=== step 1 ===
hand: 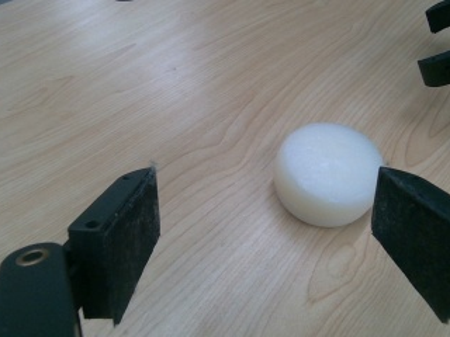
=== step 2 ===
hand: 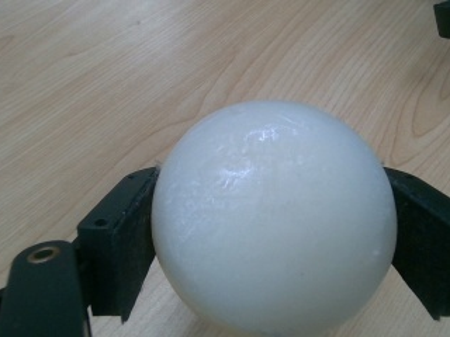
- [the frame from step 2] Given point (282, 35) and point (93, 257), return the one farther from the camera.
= point (282, 35)
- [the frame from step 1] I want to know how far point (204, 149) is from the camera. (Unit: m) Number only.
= 0.233
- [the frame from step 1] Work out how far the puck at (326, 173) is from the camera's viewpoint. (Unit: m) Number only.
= 0.174
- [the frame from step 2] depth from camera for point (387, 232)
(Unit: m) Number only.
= 0.072
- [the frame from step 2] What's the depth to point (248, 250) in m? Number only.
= 0.066
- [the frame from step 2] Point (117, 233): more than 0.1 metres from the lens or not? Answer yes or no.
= No.
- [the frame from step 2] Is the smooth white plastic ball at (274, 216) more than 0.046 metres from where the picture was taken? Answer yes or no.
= Yes.
